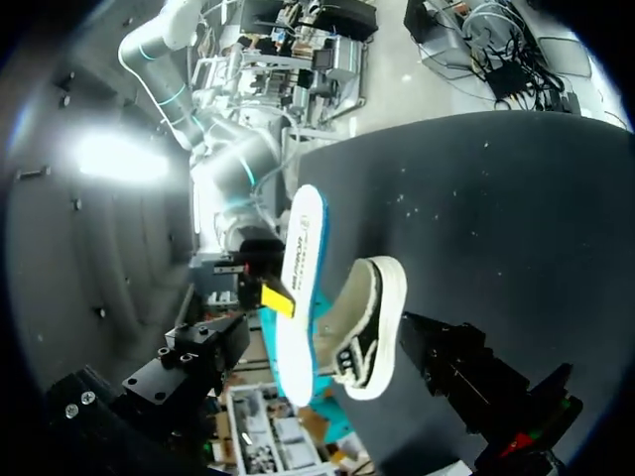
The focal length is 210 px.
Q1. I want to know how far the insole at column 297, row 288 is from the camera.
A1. 18.7 centimeters

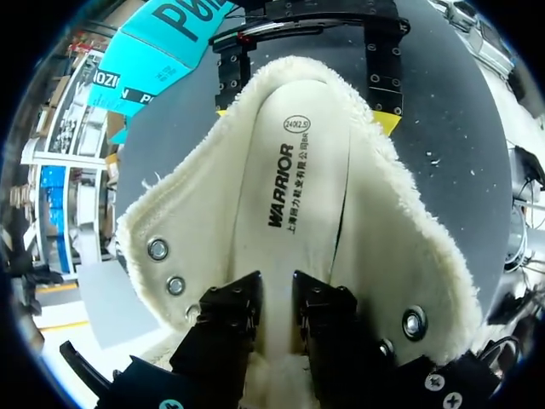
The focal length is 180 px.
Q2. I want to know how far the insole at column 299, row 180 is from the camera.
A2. 10.2 centimeters

